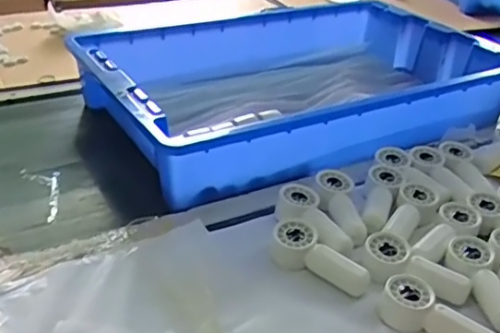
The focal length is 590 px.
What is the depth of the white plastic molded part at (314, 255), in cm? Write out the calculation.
Opposite edges: (272, 235), (370, 277)
Physical size ≈ 11.0 cm
Size in pixels = √((370 − 272)² + (277 − 235)²) = 107 px
Distance = focal length × physical size / size in pixels = 590 × 11.0 / 107 = 60.7 cm
